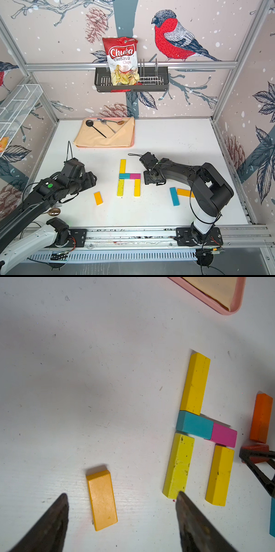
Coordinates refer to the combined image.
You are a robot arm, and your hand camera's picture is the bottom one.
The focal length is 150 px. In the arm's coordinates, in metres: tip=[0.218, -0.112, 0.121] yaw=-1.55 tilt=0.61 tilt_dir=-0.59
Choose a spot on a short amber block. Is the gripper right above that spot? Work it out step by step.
Short amber block: pixel (102, 499)
Going straight down, the gripper lands at: (89, 456)
Gap right in the image ≈ 0.013 m
Gap up in the image ≈ -0.045 m
Image right, in the arm's axes = (cos(yaw), sin(yaw)) = (cos(-1.55), sin(-1.55)) = (0.021, -1.000)
Image up, in the arm's axes = (-sin(yaw), cos(yaw)) = (1.000, 0.021)
Move = gap right * image right + gap up * image up = 0.013 * (0.021, -1.000) + (-0.045) * (1.000, 0.021) = (-0.045, -0.014) m
Goal = tip + move = (0.218, -0.112) + (-0.045, -0.014) = (0.173, -0.126) m
Length of the move = sqrt((-0.045)^2 + (-0.014)^2) = 0.047 m
Lined up (within 0.02 m)? 0.047 >= 0.02, so no
